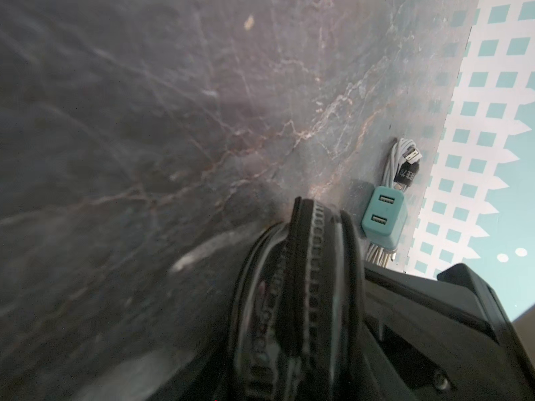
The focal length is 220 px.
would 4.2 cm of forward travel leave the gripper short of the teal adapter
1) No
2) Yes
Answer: 2) Yes
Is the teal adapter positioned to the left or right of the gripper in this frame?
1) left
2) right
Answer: 2) right
